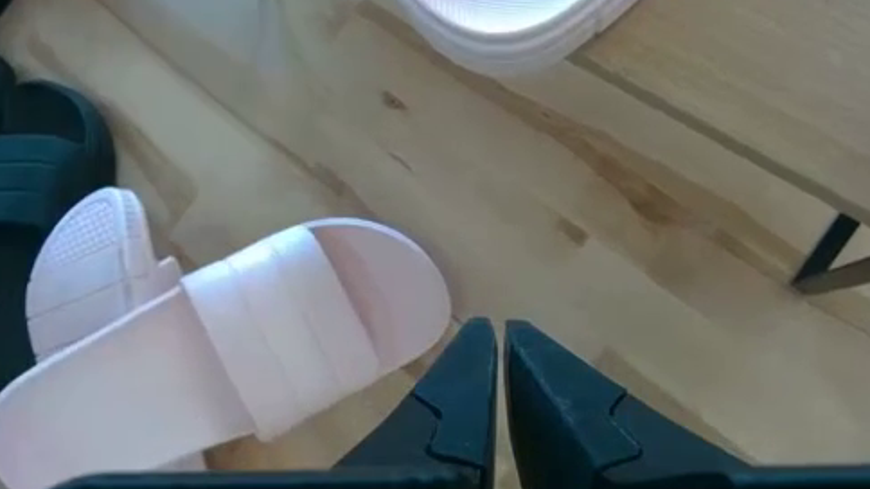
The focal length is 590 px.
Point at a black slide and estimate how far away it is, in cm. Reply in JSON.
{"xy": [36, 166], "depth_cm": 41.5}
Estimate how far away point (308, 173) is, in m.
0.397
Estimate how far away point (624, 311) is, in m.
0.326
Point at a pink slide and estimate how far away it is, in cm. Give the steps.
Location: (308, 315)
Endpoints: (45, 356), (435, 267)
Size in the image = √((435 − 45)² + (356 − 267)²) = 400 px
Actual size ≈ 21.3 cm
Depth = focal length × actual size / size in the image = 590 × 21.3 / 400 = 31.4 cm
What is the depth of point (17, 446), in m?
0.298
